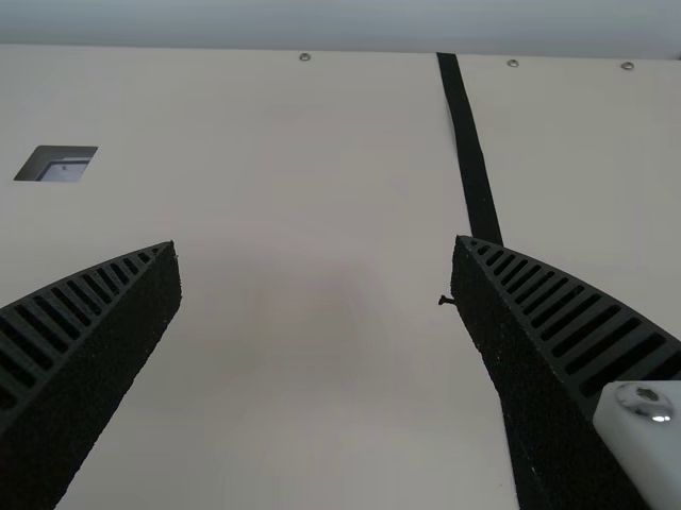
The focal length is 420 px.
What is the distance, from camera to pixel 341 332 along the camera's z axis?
290 mm

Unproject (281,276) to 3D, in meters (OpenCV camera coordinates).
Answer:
(-0.045, 0.017, 0.317)

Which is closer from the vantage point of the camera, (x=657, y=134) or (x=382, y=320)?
(x=382, y=320)

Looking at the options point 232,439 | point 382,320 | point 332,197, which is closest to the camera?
point 232,439

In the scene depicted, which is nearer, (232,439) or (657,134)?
(232,439)

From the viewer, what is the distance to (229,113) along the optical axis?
0.441 meters

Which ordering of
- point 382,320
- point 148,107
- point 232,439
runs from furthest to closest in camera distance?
point 148,107 > point 382,320 > point 232,439

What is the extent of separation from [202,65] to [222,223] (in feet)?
0.854

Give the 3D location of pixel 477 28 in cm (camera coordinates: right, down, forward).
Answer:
(17.4, -29.0, 53.0)

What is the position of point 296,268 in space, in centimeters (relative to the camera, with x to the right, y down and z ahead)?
(-3.5, 1.1, 32.2)

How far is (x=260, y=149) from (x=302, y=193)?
75 millimetres

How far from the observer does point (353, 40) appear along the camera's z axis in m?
0.549

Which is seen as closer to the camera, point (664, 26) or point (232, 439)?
point (232, 439)

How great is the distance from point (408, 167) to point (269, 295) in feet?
0.591

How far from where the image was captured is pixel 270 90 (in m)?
0.466

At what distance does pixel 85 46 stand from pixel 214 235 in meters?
0.426

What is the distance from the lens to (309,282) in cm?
31.4

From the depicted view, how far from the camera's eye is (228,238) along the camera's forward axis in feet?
1.112

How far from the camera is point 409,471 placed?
238mm

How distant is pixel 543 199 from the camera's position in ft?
1.207

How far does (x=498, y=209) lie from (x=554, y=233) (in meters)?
0.049

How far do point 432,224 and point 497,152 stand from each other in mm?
119

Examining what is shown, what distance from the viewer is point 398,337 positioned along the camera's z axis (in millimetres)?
288
